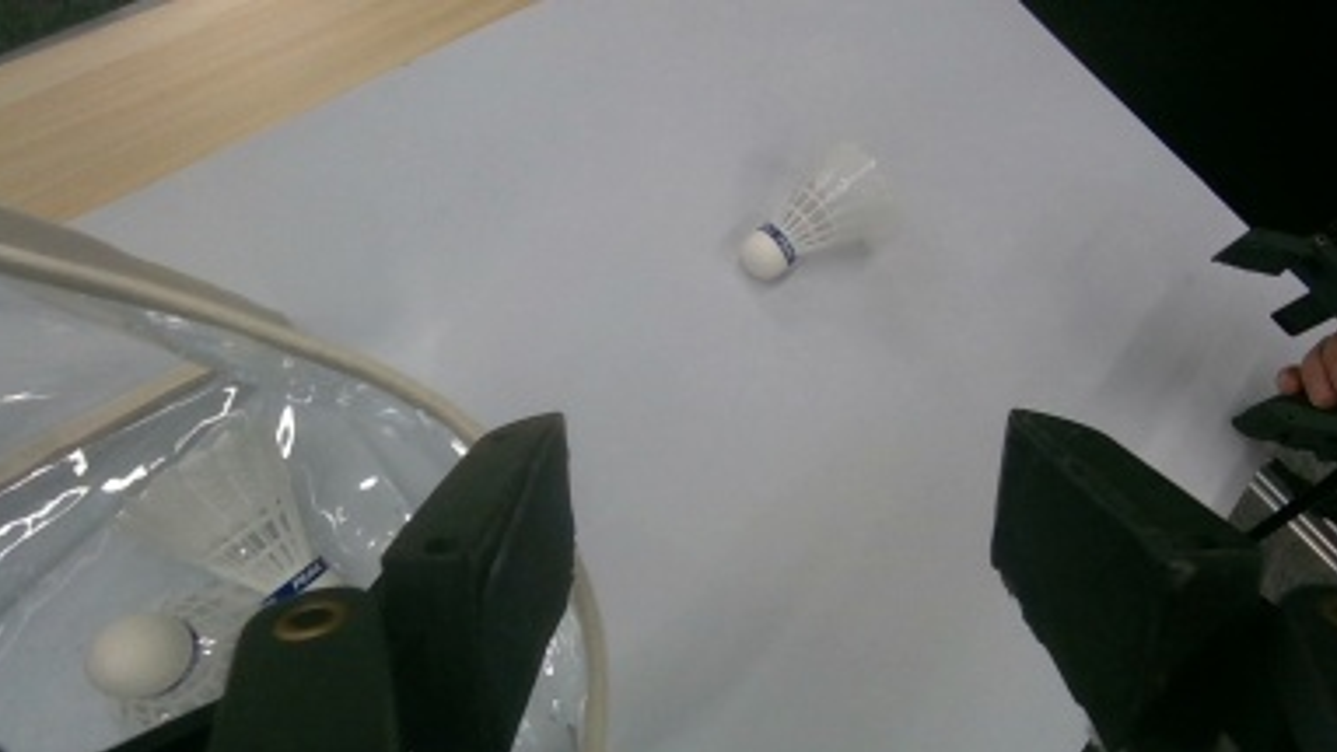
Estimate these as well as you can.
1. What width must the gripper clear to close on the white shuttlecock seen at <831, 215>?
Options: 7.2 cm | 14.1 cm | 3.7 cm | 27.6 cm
3.7 cm
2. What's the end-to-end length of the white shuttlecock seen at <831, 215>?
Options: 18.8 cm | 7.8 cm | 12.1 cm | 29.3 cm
7.8 cm
